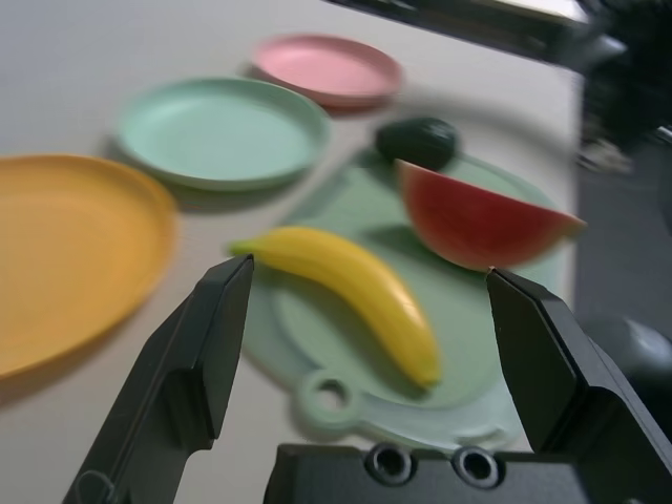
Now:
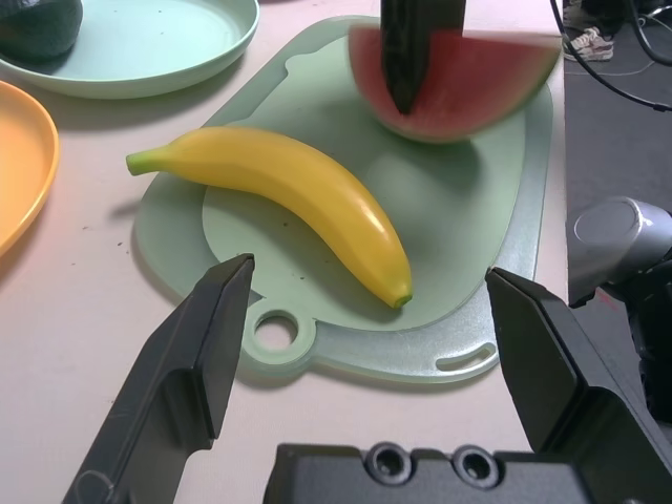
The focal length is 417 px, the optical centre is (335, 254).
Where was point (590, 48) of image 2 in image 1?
[607, 162]
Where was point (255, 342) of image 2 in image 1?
[317, 404]
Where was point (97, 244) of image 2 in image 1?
hidden
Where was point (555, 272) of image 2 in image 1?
hidden
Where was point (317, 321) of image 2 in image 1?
[364, 393]
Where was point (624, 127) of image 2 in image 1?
[639, 238]
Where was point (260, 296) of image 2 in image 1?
[320, 367]
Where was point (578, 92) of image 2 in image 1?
[596, 200]
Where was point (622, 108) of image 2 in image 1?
[638, 219]
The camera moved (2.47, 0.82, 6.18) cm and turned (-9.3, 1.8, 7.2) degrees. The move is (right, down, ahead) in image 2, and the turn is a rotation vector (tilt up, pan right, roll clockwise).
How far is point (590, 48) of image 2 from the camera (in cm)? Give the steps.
Same point in image 1: (607, 162)
Lens distortion: small
Without the rotation = (607, 162) rotated by (9.3, -1.8, -7.2) degrees = (585, 56)
Shift in y = 56 - 48 = 8 px, too small to triangulate
Depth ≈ 196.7 cm
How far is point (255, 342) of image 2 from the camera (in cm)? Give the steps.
Same point in image 1: (317, 404)
Lens distortion: small
Without the rotation = (317, 404) rotated by (9.3, -1.8, -7.2) degrees = (319, 333)
Shift in x = 319 - 255 = 64 px
Pixels from centre = 319 - 335 = -16 px
Depth = (focal length × move right - pixels from centre × move ahead) / shift = (417 × 2.47 - (-16) × 6.18) / 64 = (1029.99 - (-98.88)) / 64 = 1128.87 / 64 = 17.6 cm
